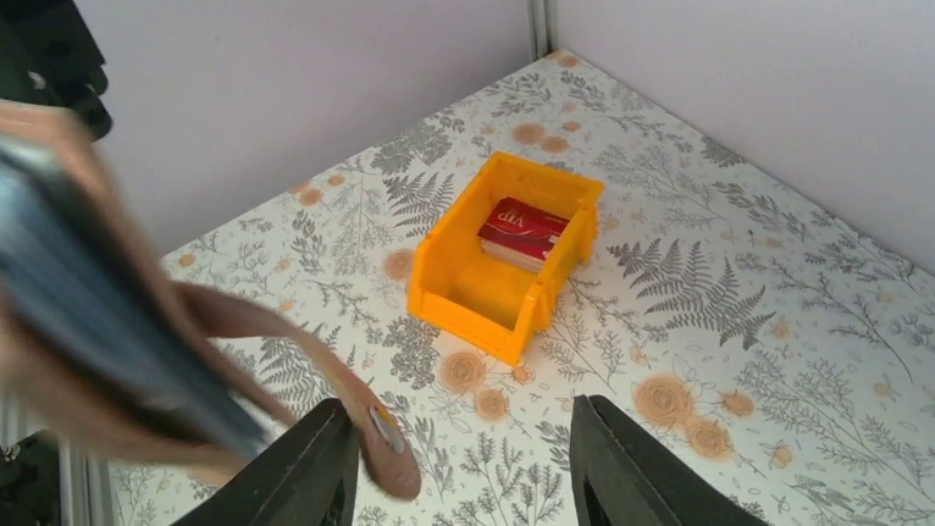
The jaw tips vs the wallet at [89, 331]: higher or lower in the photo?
Lower
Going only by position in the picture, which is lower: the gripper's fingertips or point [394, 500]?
Point [394, 500]
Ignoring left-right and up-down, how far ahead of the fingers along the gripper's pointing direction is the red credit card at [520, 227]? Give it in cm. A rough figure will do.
Approximately 41 centimeters
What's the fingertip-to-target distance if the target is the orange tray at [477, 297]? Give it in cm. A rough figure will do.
Approximately 43 centimeters
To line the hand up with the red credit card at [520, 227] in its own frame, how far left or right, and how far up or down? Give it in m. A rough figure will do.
Right 0.05 meters; down 0.14 meters
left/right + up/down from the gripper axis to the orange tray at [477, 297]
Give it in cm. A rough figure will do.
Right 1 centimeter; down 20 centimeters
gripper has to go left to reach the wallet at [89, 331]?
Yes
